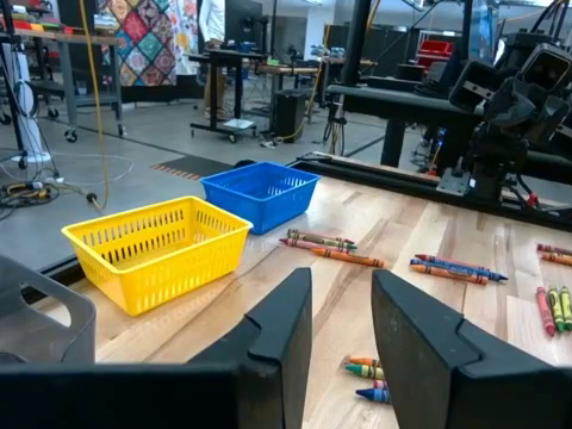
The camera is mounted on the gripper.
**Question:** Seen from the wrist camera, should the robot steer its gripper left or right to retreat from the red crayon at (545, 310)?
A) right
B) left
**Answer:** B

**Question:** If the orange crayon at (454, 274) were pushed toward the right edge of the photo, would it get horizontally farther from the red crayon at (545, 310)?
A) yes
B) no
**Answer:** B

